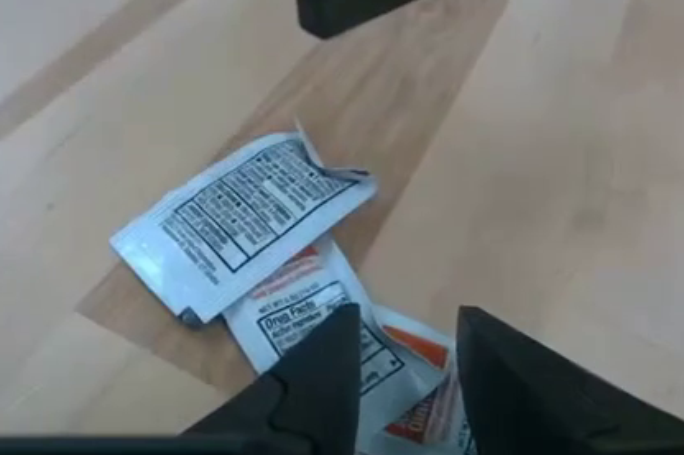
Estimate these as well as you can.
Question: distance from fingertips to the white packet at x=232, y=224, in centimetres? No need to be exact. Don't use digits.
Answer: Four centimetres.

